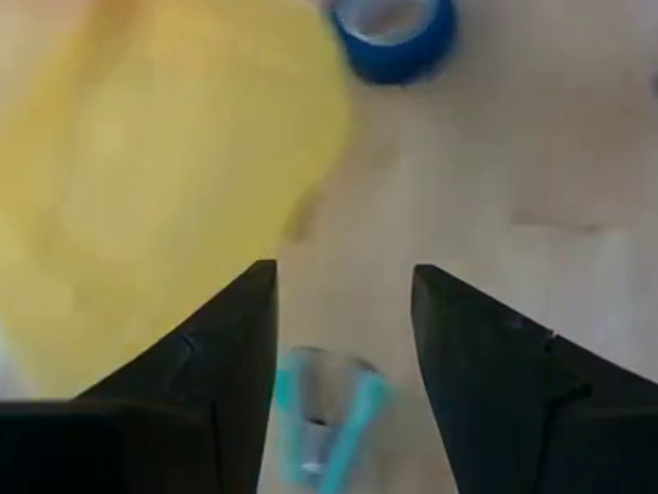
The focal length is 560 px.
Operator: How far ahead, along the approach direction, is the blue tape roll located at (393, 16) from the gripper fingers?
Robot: 187 mm
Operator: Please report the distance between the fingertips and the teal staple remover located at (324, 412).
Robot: 142 mm
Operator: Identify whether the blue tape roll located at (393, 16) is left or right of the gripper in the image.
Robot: Right
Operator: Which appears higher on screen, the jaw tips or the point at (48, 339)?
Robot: The jaw tips
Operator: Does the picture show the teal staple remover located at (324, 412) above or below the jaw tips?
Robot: Below
